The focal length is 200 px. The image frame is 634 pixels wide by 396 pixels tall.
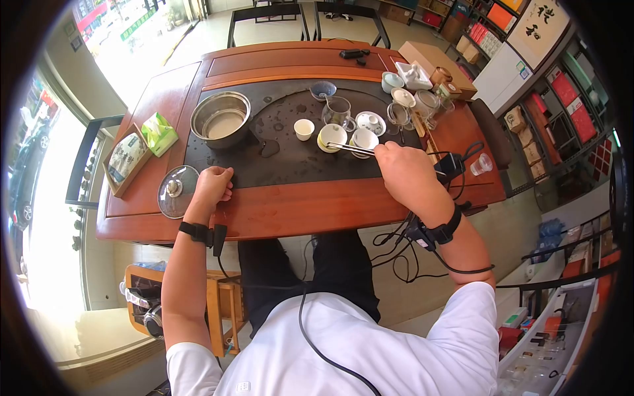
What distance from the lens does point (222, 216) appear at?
1.523 feet

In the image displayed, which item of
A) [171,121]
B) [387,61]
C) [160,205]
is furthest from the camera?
[387,61]

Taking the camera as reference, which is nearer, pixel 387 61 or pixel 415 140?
pixel 415 140

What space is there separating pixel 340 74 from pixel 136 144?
777mm

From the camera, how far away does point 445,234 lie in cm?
27.5

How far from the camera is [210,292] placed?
1.671 feet

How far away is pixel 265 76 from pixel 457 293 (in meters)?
0.83

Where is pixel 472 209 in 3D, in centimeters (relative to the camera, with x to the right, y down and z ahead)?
(59.7, 4.8, 61.5)

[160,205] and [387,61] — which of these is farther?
[387,61]

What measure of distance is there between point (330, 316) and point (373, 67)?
88.1 cm

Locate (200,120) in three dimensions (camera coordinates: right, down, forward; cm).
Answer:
(-31.9, -21.1, 46.2)

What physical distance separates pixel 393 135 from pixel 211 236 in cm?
60.6

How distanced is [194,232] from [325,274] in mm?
387

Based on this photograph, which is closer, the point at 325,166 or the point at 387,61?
the point at 325,166

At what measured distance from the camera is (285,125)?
57.6 centimetres

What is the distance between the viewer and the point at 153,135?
17.79 inches

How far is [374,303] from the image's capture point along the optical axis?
0.55 metres

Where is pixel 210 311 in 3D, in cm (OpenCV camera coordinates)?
(-32.9, 35.3, 49.1)

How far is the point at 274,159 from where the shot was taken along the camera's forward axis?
0.54m

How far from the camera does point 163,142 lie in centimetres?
46.0

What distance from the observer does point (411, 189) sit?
0.29 m

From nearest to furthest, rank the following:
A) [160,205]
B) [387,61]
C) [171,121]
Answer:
[160,205] < [171,121] < [387,61]

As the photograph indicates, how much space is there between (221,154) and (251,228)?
23.2cm
